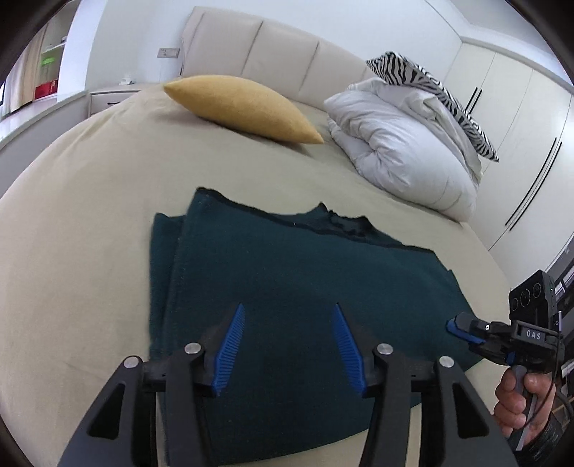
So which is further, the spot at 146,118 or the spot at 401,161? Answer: The spot at 401,161 is the farther one.
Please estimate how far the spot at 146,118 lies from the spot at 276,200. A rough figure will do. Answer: Just about 42 centimeters.
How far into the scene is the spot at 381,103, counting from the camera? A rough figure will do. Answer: Close to 56 centimeters.
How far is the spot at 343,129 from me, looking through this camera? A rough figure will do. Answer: Estimated at 71 centimeters.
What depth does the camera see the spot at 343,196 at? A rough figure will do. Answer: It's roughly 42 centimeters from the lens.
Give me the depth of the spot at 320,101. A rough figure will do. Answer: Roughly 138 centimeters from the viewpoint.
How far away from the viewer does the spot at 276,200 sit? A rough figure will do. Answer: Roughly 32 centimeters.
